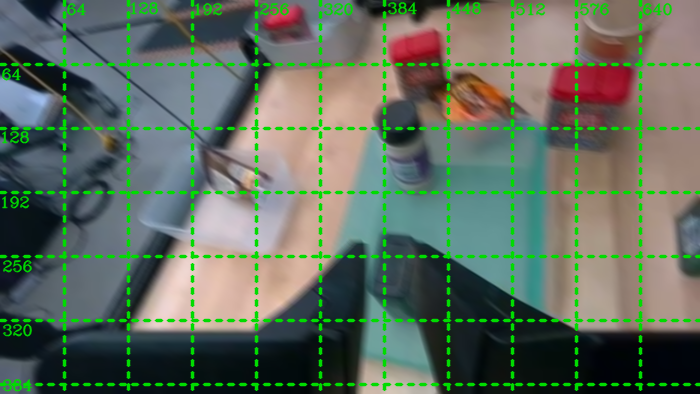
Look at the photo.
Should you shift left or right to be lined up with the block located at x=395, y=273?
right
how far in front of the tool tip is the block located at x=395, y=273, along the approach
0.163 meters
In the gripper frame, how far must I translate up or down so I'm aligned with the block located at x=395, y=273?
0.104 meters down
